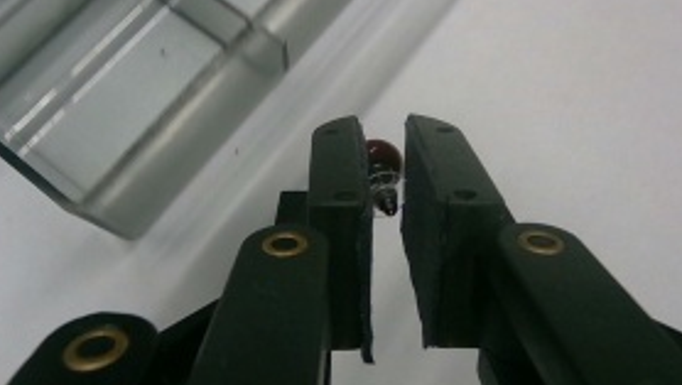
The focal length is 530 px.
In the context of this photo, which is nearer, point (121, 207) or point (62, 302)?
point (121, 207)

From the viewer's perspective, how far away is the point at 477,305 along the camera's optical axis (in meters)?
0.09

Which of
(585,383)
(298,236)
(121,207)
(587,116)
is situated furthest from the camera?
(587,116)

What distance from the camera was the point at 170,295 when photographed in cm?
14.2

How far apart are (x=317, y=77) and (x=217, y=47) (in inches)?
1.24

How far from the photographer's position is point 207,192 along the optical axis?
0.495 feet

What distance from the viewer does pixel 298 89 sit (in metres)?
0.16

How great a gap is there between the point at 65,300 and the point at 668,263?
165mm

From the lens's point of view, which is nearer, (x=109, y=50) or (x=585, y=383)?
(x=585, y=383)

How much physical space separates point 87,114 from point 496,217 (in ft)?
0.41

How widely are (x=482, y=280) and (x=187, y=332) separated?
0.04 m

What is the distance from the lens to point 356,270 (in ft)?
0.28

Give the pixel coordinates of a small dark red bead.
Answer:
(383, 153)

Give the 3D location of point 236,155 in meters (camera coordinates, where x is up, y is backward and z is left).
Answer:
(0.011, -0.154, 0.030)

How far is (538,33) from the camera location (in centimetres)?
16.8

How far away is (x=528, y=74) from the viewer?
0.16m

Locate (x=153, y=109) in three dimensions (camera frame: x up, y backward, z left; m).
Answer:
(0.024, -0.155, 0.055)

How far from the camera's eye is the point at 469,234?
0.274 ft
